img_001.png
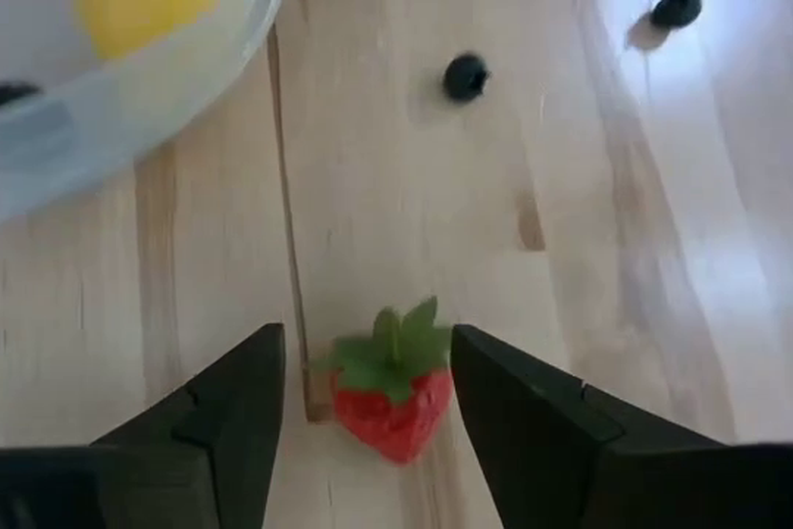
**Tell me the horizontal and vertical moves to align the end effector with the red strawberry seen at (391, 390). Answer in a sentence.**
You point straight at the red strawberry seen at (391, 390) after moving 5 mm to the right and 20 mm down.

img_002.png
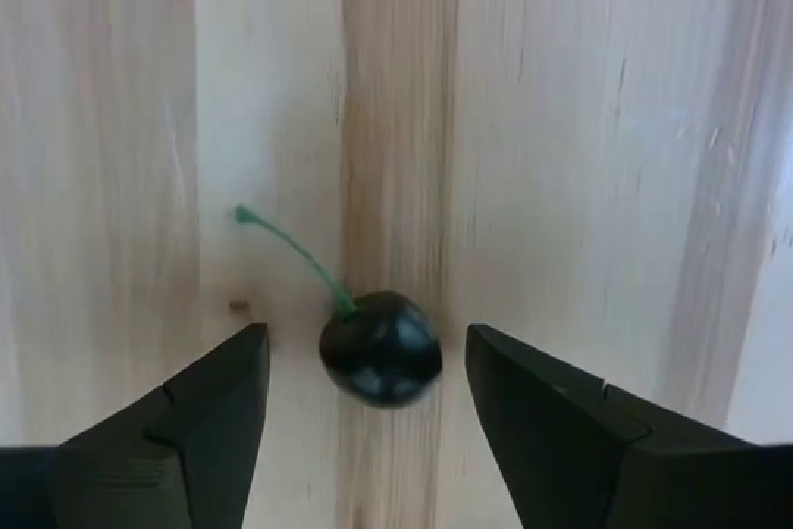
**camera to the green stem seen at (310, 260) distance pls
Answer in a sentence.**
The distance between the lens and the green stem seen at (310, 260) is 107 mm.

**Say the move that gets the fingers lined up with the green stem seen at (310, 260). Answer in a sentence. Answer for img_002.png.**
Pointing the fingers straight at the green stem seen at (310, 260) calls for a shift of 16 mm to the left and 19 mm up.

